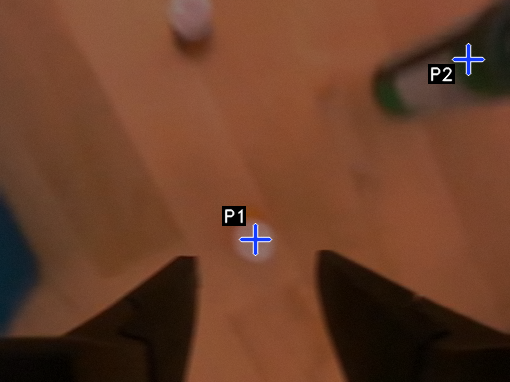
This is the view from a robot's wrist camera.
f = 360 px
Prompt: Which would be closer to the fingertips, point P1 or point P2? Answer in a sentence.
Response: Comparing distances from the fingertips to point P1 and to point P2, the shorter one belongs to point P1.

